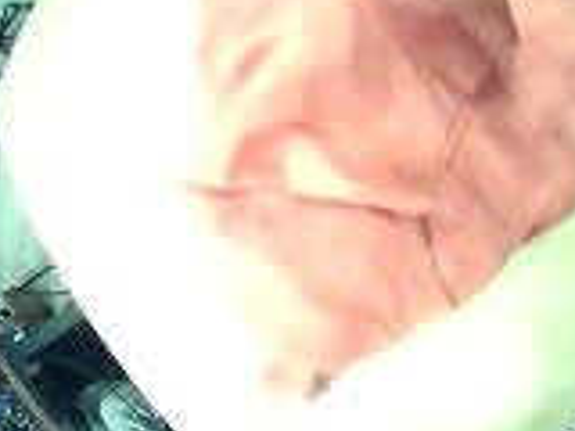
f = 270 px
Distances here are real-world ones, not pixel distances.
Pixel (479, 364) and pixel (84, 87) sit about 16.7 in from each other.
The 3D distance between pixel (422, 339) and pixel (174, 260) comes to 8.4 in.
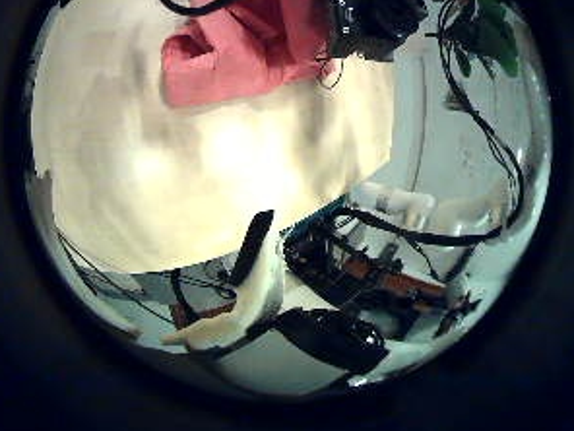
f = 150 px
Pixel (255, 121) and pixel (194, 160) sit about 4.0 in from each other.
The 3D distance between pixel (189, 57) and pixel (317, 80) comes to 9.3 in.
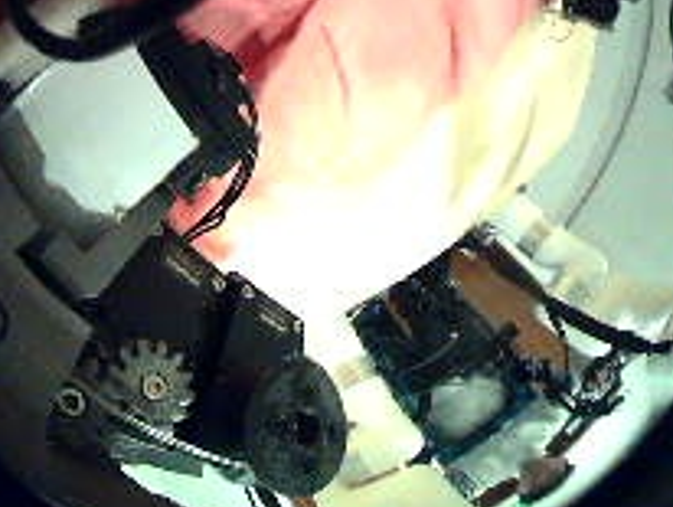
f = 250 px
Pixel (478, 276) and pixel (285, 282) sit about 68.3 in from each other.
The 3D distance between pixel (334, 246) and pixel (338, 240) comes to 0.4 in.
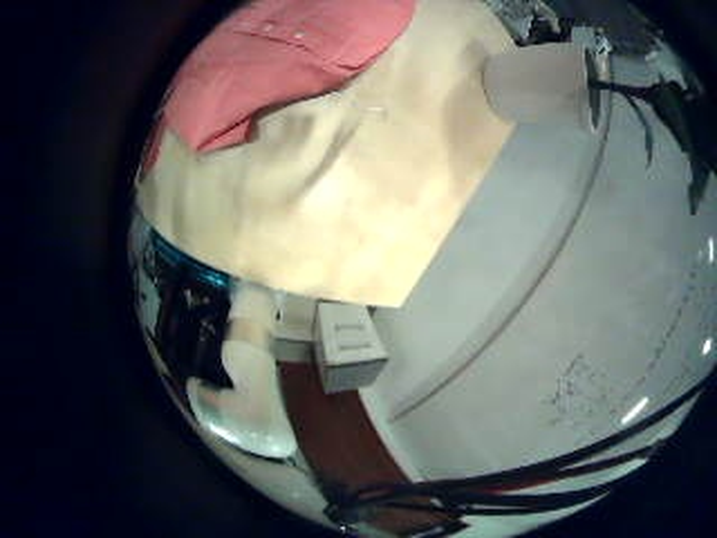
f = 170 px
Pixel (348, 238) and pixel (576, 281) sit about 29.7 in from each other.
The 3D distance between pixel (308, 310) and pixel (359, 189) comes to 55.1 in.
